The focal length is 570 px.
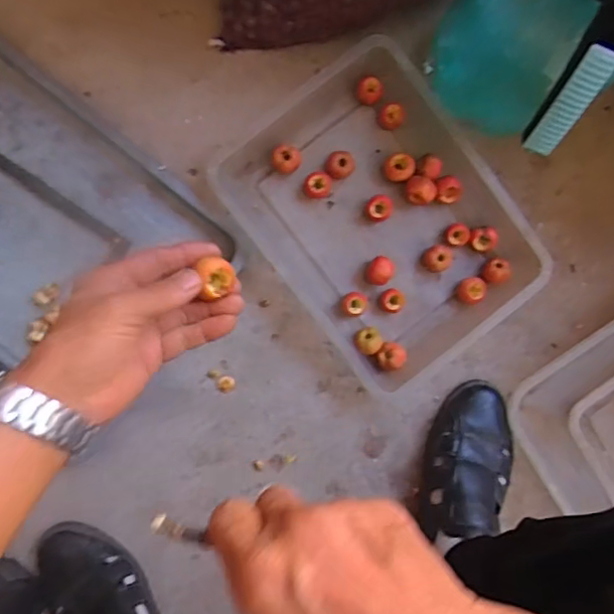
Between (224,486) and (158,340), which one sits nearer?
(158,340)

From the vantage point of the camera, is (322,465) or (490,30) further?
(322,465)

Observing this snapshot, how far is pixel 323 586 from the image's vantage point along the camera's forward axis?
202mm

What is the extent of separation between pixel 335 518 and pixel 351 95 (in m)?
0.503

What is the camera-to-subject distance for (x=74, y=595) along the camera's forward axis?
0.580 meters

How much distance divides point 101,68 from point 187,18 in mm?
106

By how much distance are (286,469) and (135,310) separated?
356mm

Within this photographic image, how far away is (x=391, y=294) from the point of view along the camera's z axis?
0.625 metres

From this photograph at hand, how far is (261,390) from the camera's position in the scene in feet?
2.079

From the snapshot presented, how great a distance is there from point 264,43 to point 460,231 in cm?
29.1

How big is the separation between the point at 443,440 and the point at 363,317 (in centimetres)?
16.1

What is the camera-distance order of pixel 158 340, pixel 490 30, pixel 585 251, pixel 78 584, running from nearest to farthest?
pixel 158 340 < pixel 490 30 < pixel 78 584 < pixel 585 251

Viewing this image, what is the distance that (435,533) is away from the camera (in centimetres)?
58.0

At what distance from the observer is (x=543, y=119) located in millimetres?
422

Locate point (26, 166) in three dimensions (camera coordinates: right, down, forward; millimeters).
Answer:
(-294, -147, 595)

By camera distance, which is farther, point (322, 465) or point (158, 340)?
point (322, 465)

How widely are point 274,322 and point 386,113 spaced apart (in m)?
0.258

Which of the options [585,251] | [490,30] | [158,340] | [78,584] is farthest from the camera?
[585,251]

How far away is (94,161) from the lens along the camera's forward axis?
23.71 inches

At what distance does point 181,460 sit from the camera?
62.6 centimetres

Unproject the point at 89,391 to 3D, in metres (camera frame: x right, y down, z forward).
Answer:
(-0.125, 0.048, 0.325)

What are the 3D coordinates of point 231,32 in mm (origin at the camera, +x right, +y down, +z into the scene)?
(-80, -287, 594)

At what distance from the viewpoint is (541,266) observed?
609 millimetres
